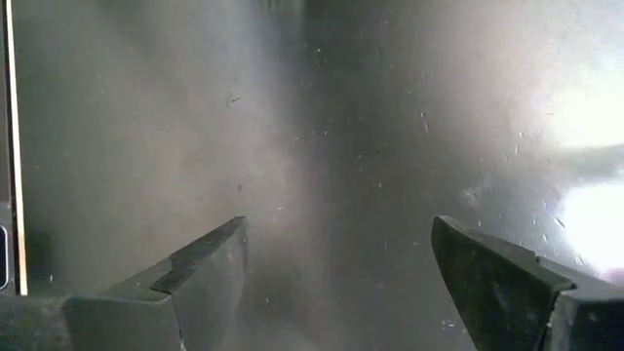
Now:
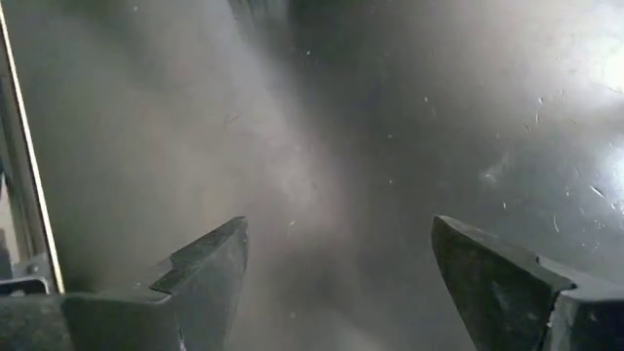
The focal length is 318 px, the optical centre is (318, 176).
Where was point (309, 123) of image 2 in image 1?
[310, 118]
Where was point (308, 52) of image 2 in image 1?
[319, 49]
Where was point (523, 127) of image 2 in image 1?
[503, 155]
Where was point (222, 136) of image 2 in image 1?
[222, 116]
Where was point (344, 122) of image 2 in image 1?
[343, 123]
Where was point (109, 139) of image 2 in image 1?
[104, 99]
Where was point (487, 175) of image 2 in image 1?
[467, 193]
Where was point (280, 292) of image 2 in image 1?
[258, 277]
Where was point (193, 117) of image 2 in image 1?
[196, 92]
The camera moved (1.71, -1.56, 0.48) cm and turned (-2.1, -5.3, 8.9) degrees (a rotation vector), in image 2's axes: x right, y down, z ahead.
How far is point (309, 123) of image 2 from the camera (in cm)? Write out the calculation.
Match in image 1: (310, 118)
Lens distortion: small
Without the rotation = (310, 118) rotated by (2.1, 5.3, -8.9) degrees = (330, 106)
Parallax in x = 330 - 309 = 21 px
Pixels from centre = 330 - 318 = 12 px
Depth = (focal length · move right - pixels from centre · move ahead) / parallax = (318 · 1.71 - 12 · 0.48) / 21 = (543.78 - 5.76) / 21 = 538.02 / 21 = 25.6 cm
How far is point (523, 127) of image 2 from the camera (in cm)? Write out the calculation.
Match in image 1: (503, 155)
Lens distortion: small
Without the rotation = (503, 155) rotated by (2.1, 5.3, -8.9) degrees = (539, 109)
Parallax in y = 109 - 127 = -18 px
Pixels from centre = 109 - 176 = -67 px
Depth = (focal length · move down - pixels from centre · move ahead) / parallax = (318 · (-1.56) - (-67) · 0.48) / (-18) = (-496.08 - (-32.16)) / (-18) = -463.92 / (-18) = 25.8 cm
